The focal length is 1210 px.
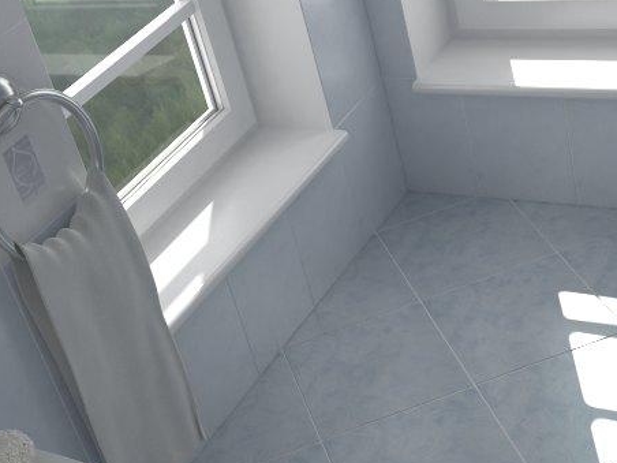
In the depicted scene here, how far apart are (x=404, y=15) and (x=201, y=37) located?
498 mm

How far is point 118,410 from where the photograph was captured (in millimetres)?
2178

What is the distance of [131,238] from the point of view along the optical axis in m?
2.14

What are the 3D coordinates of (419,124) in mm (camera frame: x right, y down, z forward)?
(275, -265, 3033)

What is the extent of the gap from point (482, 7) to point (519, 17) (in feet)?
0.31

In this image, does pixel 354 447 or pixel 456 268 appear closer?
pixel 354 447

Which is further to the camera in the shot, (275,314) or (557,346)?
(275,314)

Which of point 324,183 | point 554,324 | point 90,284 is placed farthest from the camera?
point 324,183

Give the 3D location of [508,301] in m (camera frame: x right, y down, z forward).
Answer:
(0.44, 0.15, 2.69)

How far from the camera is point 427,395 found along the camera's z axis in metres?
2.49

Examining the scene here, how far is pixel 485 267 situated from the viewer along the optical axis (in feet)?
9.24

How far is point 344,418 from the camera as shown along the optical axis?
2491mm

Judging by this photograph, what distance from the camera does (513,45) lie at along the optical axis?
9.75 ft

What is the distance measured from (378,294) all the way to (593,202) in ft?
1.83

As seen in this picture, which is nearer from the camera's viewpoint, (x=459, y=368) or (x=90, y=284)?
(x=90, y=284)

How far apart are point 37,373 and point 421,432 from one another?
2.55ft

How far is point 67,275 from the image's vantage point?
6.64 feet

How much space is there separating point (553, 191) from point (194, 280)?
3.23 ft

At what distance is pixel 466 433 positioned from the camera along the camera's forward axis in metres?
2.37

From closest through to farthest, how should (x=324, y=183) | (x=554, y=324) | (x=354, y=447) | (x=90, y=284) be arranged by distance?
(x=90, y=284) < (x=354, y=447) < (x=554, y=324) < (x=324, y=183)

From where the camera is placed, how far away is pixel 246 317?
2605mm

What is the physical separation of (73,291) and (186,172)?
695 mm

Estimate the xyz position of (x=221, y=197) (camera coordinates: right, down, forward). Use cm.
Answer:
(-19, -8, 269)
